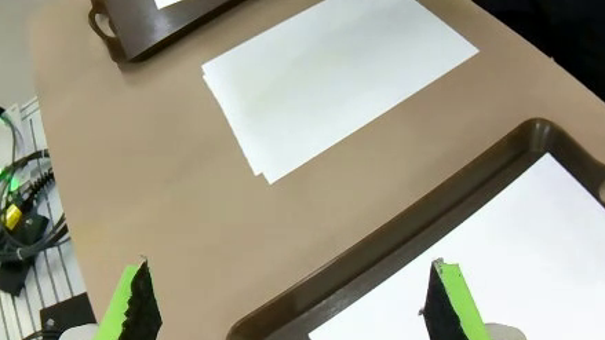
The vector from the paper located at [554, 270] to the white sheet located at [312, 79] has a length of 0.358 meters.
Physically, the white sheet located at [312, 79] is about 0.296 meters in length.
